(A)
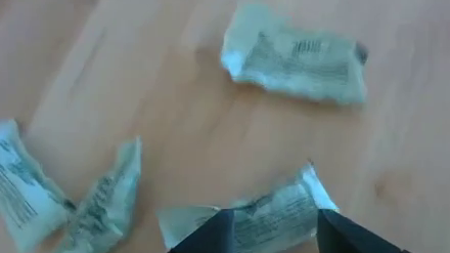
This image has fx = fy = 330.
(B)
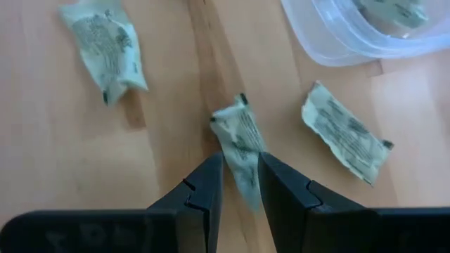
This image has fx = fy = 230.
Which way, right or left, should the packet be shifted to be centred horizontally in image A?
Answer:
Right
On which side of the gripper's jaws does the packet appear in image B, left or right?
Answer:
Left
